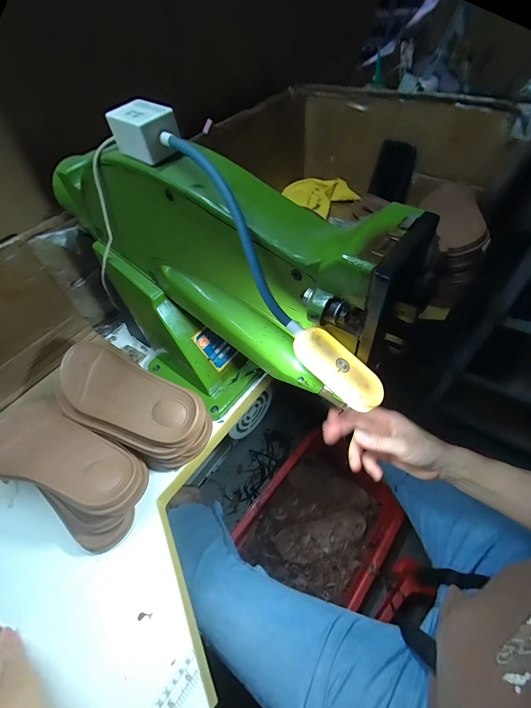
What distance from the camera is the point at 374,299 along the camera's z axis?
0.639 feet

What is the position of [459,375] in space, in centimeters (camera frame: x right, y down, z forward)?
(58.3, 6.4, 94.3)

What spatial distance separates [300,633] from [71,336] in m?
0.65

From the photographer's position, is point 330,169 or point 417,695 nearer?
point 417,695

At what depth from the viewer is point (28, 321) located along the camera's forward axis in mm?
557

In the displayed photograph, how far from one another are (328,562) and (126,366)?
2.845ft

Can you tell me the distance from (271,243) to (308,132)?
3.061ft

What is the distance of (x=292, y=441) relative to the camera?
53.63 inches

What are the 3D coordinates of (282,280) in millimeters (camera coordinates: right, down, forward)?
(14, -61, 260)

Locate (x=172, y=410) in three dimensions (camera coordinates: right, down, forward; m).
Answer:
(-0.126, 0.077, 0.425)

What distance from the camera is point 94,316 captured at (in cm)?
66.3

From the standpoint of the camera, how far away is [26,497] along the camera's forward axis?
47.5cm

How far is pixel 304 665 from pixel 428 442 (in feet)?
1.14

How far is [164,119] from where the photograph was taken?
26.0cm

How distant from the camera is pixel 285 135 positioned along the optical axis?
33.94 inches

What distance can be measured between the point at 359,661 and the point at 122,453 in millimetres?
416

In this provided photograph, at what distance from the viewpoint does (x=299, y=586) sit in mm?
936

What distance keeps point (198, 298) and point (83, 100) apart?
0.81 metres

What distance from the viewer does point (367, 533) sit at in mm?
983

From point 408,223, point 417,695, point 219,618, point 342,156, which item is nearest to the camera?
point 408,223

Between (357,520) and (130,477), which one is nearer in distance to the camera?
(130,477)

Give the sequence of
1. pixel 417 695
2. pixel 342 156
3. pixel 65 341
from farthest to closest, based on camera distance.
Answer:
pixel 342 156 > pixel 65 341 > pixel 417 695

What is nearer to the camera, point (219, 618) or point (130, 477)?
point (130, 477)
